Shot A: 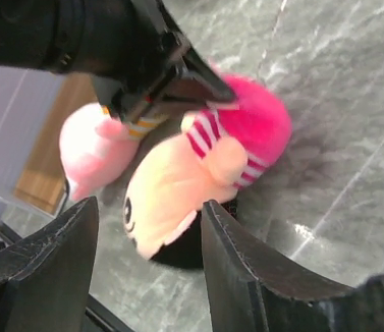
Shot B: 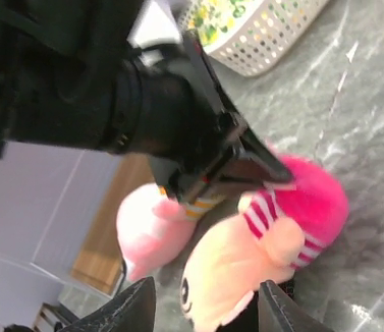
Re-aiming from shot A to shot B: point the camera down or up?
Up.

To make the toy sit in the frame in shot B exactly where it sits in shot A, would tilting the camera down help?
Yes.

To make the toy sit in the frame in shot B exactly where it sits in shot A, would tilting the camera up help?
No.

